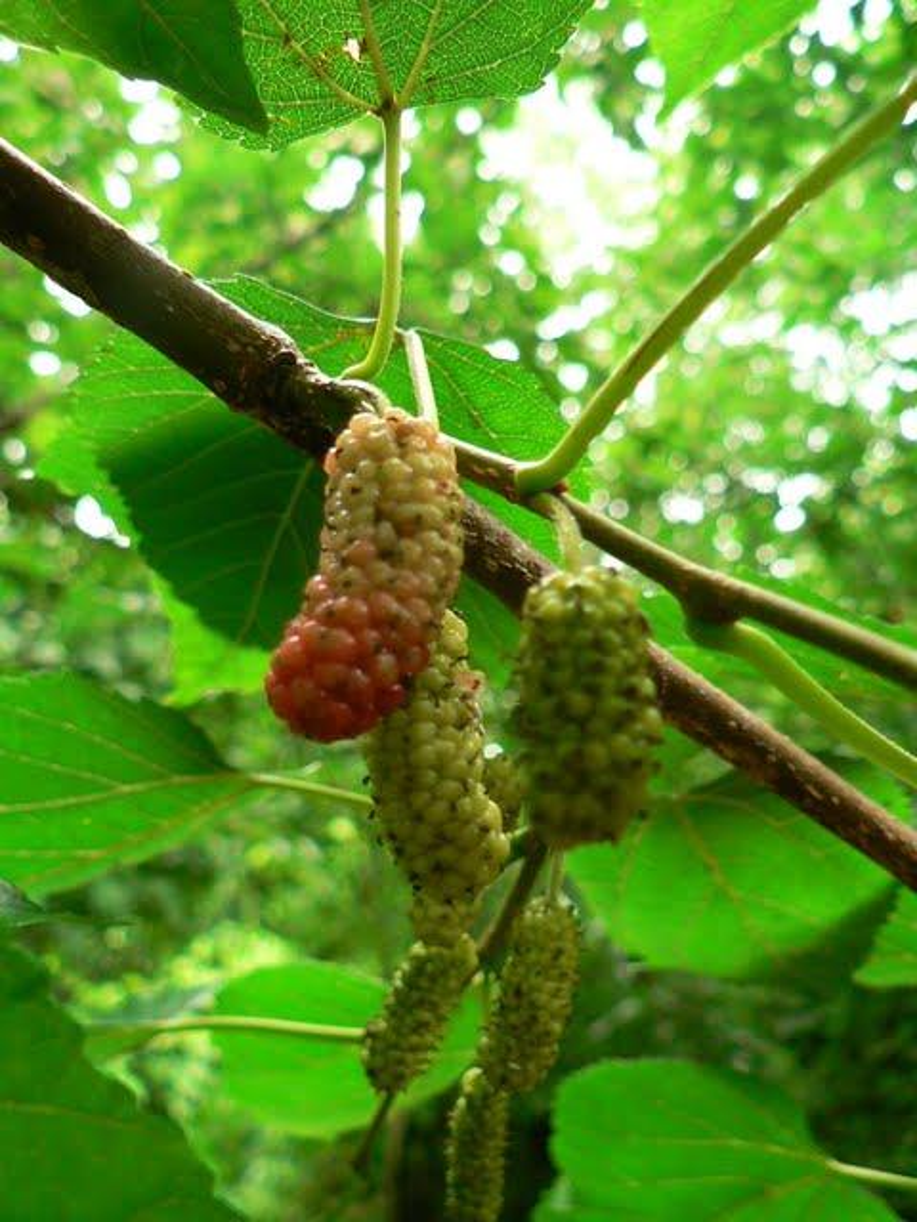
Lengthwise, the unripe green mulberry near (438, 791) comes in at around 0.024 m.
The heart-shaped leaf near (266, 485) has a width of 0.054 m.
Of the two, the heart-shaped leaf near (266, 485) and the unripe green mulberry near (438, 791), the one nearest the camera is the unripe green mulberry.
